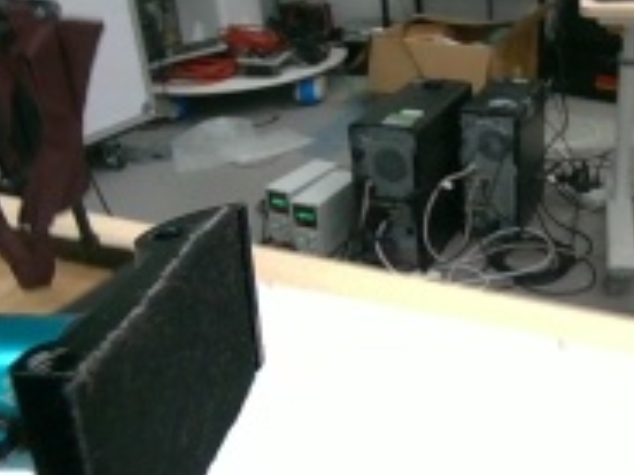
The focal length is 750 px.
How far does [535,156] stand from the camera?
75.94 inches

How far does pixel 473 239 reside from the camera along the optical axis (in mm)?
1907

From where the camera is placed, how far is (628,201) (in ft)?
6.071

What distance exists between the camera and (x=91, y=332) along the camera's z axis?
0.074 metres

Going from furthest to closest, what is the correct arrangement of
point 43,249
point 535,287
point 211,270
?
point 535,287
point 43,249
point 211,270

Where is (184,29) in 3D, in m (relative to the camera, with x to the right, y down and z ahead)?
(-0.573, -0.940, 3.527)

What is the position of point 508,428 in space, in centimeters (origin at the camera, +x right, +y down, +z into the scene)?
(9.5, 9.5, 36.3)

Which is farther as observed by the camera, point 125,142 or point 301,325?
point 125,142

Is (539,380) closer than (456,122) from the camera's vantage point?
Yes

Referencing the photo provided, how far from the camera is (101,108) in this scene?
2.747 metres

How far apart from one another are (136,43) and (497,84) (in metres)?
1.390

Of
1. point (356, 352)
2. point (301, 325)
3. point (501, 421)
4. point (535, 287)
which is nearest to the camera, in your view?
point (501, 421)

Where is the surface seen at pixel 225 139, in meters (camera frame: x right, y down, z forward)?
(-0.318, -0.364, 2.874)

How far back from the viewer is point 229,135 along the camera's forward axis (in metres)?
2.916

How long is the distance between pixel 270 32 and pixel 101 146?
86.9 cm

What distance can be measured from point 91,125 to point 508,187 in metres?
1.525

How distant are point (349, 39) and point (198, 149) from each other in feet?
3.695

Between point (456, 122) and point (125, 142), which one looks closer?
point (456, 122)

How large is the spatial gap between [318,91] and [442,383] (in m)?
2.974

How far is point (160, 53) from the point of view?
131.30 inches

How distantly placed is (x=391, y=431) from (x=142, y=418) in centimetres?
31.2

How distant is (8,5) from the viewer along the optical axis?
1.477ft

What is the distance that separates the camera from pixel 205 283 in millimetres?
92
